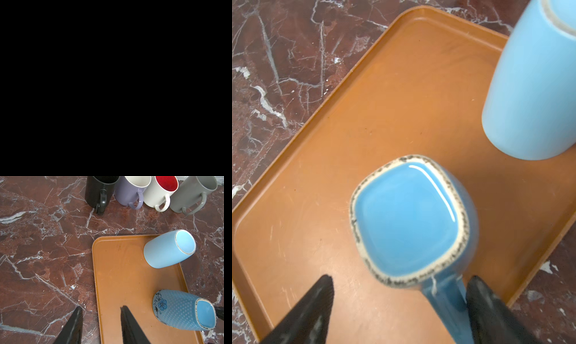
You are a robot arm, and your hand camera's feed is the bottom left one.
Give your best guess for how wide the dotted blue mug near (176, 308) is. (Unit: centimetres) 7.4 cm
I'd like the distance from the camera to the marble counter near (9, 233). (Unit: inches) 11.1 in
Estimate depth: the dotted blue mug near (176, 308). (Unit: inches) 9.8 in
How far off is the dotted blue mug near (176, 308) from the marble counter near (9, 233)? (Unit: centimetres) 41.8 cm
